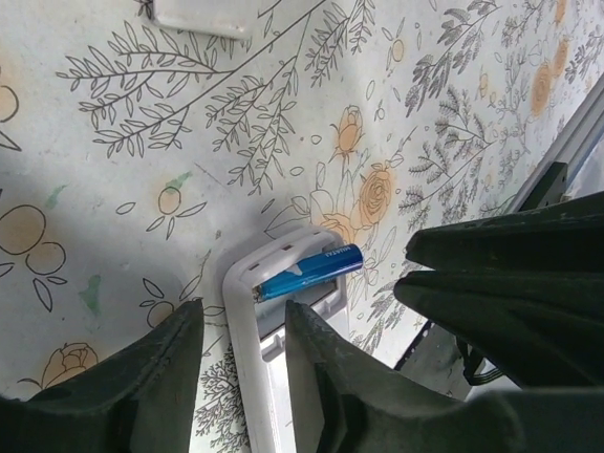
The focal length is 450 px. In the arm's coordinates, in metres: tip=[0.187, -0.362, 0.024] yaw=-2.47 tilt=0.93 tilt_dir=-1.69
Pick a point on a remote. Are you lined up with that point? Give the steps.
Remote: at (255, 346)
Going straight down, the gripper lands at: (240, 312)
Error right in the picture ≈ 0.003 m
Error up in the picture ≈ -0.012 m
Picture right, in the arm's axes = (cos(yaw), sin(yaw)) = (cos(-2.47), sin(-2.47)) = (-0.783, -0.622)
Picture up, in the arm's axes = (-sin(yaw), cos(yaw)) = (0.622, -0.783)
Move = error right × picture right + error up × picture up = 0.003 × (-0.783, -0.622) + (-0.012) × (0.622, -0.783) = (-0.010, 0.008) m
Target = tip + move = (0.187, -0.362) + (-0.010, 0.008) = (0.177, -0.354) m
Distance to move = √((-0.010)² + 0.008²) = 0.013 m
Lined up (within 0.02 m)? 0.013 < 0.02, so yes
